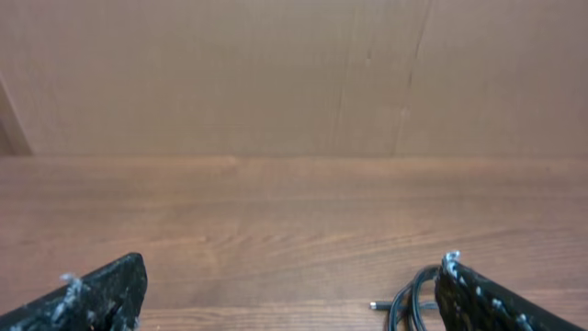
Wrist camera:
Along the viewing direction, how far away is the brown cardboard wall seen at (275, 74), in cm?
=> around 61 centimeters
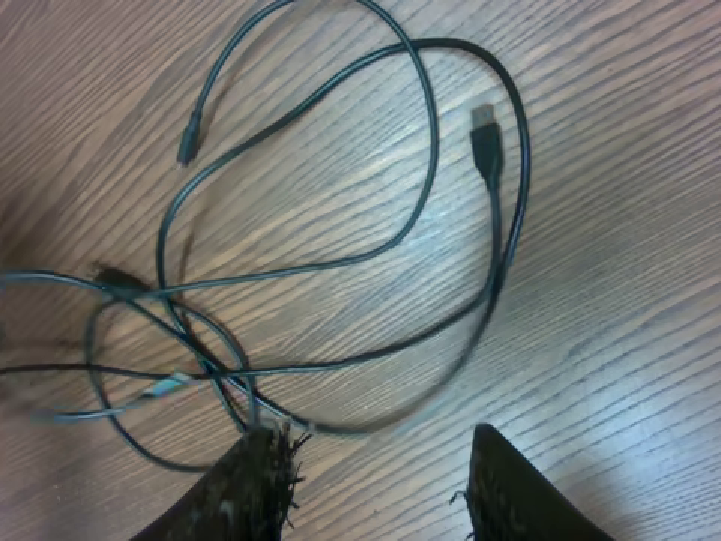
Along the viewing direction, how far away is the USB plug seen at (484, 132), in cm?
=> around 28 centimeters
